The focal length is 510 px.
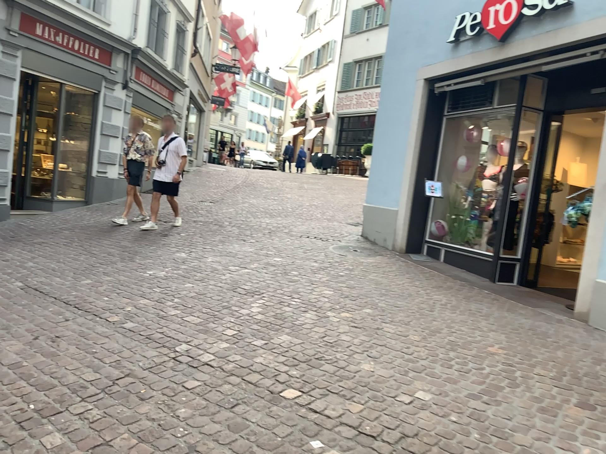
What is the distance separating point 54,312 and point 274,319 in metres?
1.72

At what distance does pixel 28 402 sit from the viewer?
2.56 metres

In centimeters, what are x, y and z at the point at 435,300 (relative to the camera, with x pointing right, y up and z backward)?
(131, -70, -481)

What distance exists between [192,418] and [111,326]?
1506mm

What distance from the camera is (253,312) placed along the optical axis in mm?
4125

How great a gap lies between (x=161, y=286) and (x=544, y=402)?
3380mm

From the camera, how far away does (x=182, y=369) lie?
118 inches

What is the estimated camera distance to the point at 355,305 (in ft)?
14.7

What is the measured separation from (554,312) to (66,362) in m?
4.14

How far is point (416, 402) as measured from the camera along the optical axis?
8.87 feet

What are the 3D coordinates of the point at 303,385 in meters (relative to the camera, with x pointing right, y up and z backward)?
(0.03, -0.89, -2.84)

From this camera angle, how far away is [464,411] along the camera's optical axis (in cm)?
262

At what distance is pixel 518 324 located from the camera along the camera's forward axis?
4223 millimetres

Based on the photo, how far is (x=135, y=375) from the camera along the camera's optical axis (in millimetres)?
2889

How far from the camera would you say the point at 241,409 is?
2.56 metres

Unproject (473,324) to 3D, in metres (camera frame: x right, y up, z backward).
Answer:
(1.43, -0.79, -4.14)

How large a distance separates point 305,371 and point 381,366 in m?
0.49
